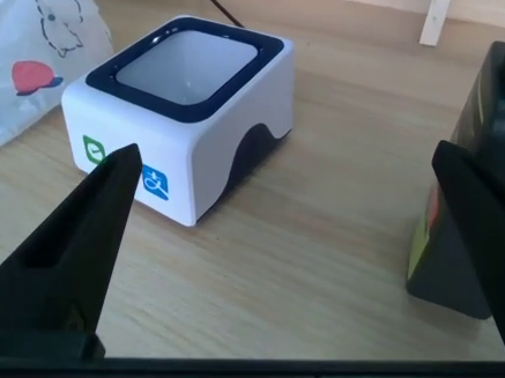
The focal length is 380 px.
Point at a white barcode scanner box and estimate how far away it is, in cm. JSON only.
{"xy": [213, 130], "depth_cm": 18.8}
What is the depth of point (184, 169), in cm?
18.4
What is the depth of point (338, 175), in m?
0.253
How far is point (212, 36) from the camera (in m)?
0.243
